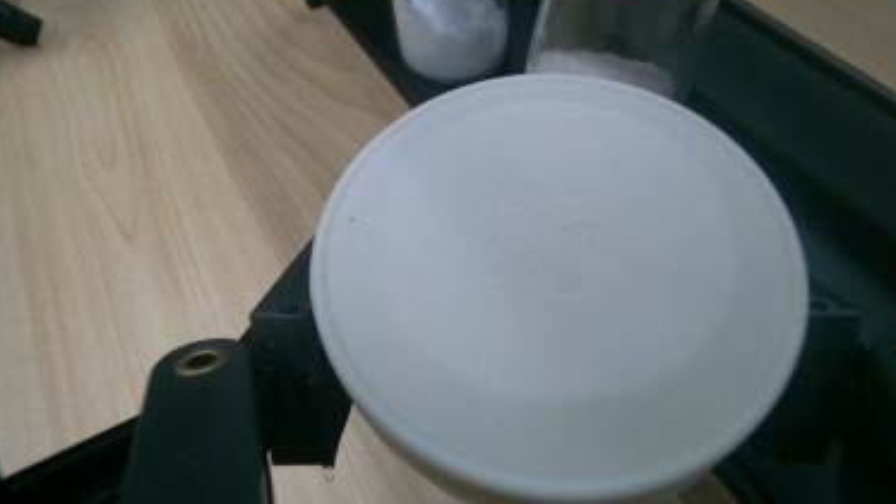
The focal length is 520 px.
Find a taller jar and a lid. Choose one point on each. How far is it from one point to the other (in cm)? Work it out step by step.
Taller jar: pixel (632, 13), depth: about 15.2 cm
Lid: pixel (560, 277), depth: about 7.0 cm
Offset across the image: about 7.6 cm
Depth offset = 15.2 - 7.0 = 8.2 cm
Straight-line distance = sqrt(offset across the image^2 + depth offset^2) = sqrt(7.6^2 + 8.2^2) = 11.2 cm
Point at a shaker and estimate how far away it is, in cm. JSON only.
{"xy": [448, 1], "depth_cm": 22.2}
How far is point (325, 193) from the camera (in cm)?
23.7
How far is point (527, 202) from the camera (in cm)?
7.6
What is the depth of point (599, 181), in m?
0.078
